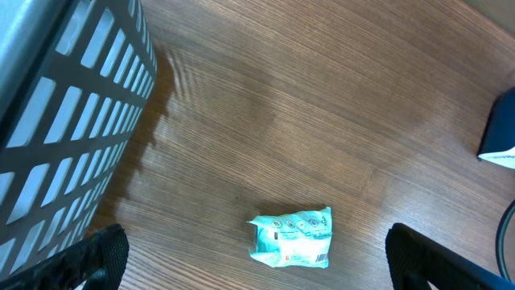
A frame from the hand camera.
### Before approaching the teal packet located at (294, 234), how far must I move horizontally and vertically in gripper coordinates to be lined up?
Right by 43 millimeters, down by 162 millimeters

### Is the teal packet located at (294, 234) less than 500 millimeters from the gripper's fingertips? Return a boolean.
True

